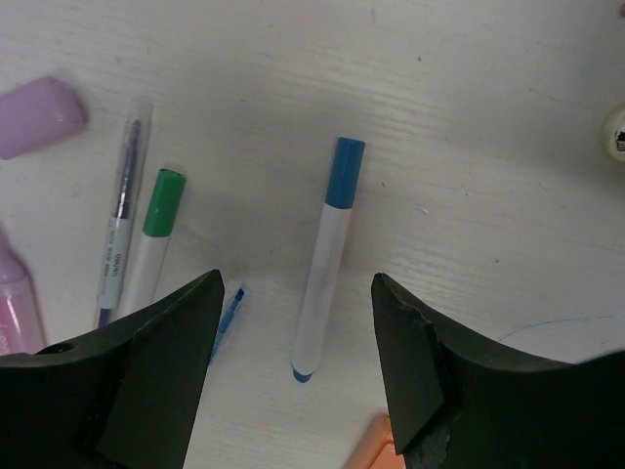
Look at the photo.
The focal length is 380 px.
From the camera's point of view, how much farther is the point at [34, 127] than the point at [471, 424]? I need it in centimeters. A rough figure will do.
10

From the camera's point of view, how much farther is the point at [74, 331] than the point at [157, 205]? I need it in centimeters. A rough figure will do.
3

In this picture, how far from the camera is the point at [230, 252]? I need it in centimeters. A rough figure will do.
19

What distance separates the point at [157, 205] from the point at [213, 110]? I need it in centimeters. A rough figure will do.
5

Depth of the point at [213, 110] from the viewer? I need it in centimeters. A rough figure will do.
17

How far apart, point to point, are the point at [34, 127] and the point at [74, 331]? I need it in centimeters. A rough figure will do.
11

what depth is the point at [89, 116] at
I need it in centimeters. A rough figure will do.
17

